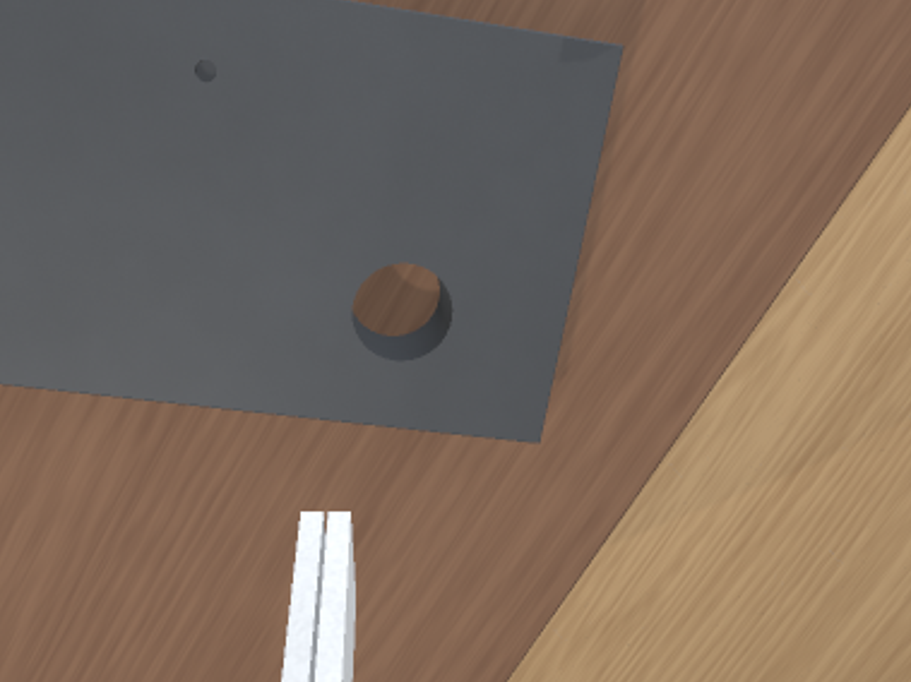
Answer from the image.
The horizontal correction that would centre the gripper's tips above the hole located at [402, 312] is 2.2 cm.
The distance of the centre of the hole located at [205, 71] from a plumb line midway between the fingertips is 7.4 cm.
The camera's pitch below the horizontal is 71 deg.
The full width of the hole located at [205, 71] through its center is 0.5 cm.
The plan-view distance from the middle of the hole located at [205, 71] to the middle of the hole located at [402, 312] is 8.1 cm.
